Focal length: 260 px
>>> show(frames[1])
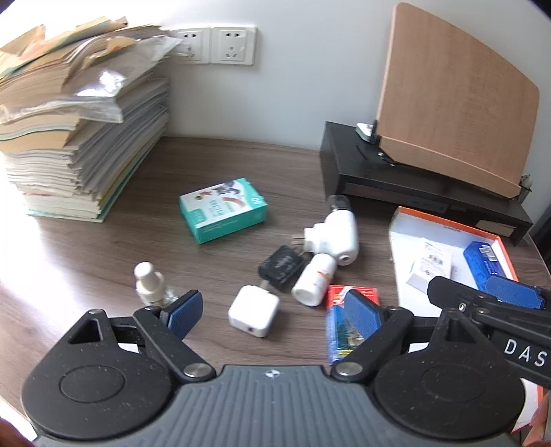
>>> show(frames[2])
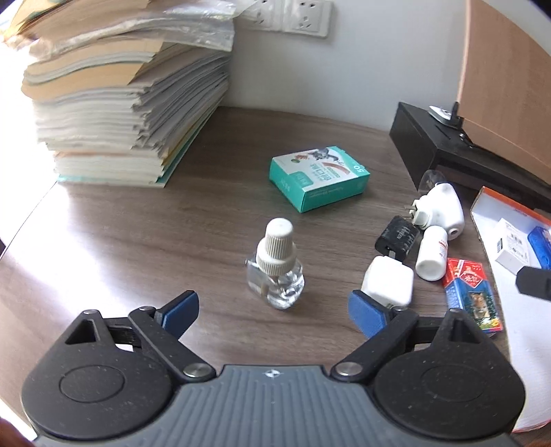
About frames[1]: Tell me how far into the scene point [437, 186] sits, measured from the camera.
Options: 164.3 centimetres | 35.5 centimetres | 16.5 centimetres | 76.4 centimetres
35.5 centimetres
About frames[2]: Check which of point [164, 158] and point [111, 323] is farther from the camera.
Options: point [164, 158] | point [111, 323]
point [164, 158]
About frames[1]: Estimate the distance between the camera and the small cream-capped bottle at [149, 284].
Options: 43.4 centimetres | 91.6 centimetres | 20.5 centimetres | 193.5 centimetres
20.5 centimetres
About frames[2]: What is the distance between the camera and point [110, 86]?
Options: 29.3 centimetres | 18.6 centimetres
18.6 centimetres
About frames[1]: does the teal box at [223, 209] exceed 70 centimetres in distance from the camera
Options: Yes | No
No
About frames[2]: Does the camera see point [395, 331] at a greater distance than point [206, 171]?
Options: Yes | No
No
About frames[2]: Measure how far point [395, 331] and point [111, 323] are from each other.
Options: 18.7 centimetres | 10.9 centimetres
10.9 centimetres
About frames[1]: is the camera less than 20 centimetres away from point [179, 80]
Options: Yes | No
No
